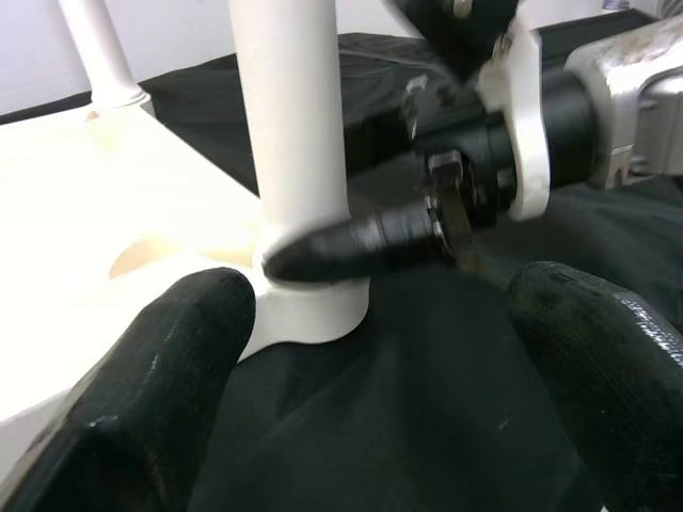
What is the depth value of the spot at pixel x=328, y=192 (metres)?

0.159

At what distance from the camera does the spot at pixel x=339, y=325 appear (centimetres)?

19.3

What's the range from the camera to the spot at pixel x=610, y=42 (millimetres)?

154

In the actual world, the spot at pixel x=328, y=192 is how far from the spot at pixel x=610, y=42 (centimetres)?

11.5

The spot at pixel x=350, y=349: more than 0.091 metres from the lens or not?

Yes.

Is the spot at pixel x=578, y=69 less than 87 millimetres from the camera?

No.

